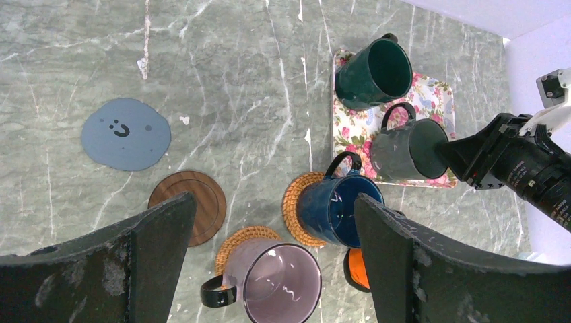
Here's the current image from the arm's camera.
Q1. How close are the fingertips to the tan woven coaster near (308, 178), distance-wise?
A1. 0.279 metres

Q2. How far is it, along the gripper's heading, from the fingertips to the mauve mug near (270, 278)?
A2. 0.040 metres

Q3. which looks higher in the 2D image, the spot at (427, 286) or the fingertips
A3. The fingertips

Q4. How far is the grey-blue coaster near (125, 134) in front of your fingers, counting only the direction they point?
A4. 0.150 metres

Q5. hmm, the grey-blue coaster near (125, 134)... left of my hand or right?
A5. Left

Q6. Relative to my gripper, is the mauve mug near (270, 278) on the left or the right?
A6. Left

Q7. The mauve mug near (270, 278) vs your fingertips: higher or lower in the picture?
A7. Lower

